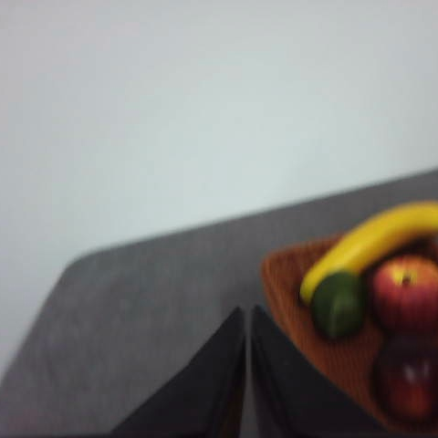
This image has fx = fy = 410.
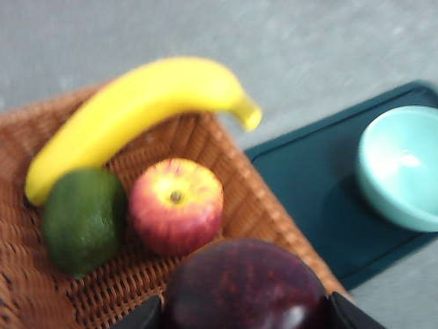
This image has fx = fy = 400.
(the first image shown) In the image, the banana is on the right.
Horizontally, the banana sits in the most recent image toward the left.
